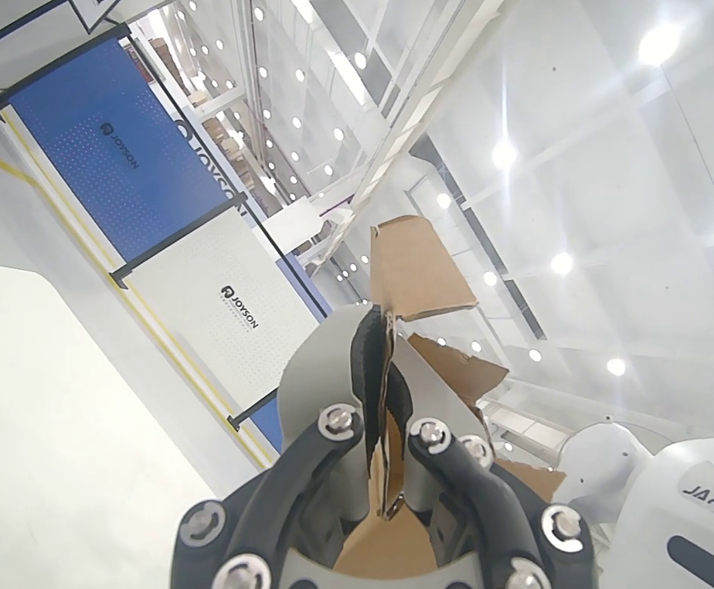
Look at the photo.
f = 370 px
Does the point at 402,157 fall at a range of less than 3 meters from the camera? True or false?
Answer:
false
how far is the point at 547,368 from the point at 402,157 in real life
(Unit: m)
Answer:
4.01 meters
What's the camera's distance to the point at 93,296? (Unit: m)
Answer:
2.43 meters
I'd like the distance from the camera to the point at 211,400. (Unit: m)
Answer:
2.88 meters
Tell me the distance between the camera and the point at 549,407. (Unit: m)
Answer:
5.66 meters
